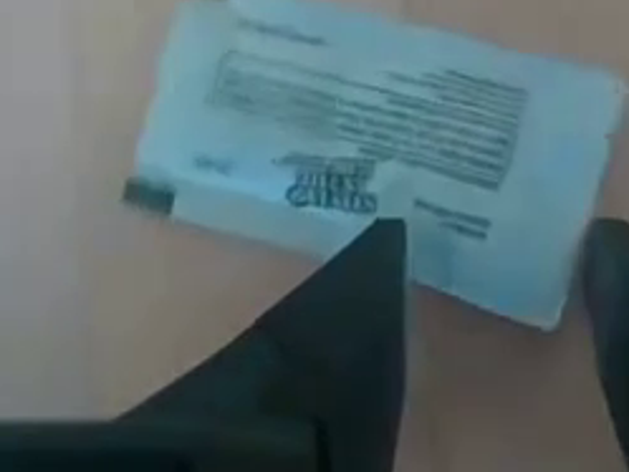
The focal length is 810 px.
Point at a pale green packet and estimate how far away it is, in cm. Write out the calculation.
Location: (342, 117)
Opposite edges: (160, 76), (591, 204)
Span in pixels = sqrt((591 - 160)^2 + (204 - 76)^2) = 450 px
True span ≈ 6.3 cm
Distance from the camera = focal length * true span / span in pixels = 810 * 6.3 / 450 = 11.3 cm
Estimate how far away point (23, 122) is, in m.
0.115
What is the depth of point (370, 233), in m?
0.100
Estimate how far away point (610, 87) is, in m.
0.114
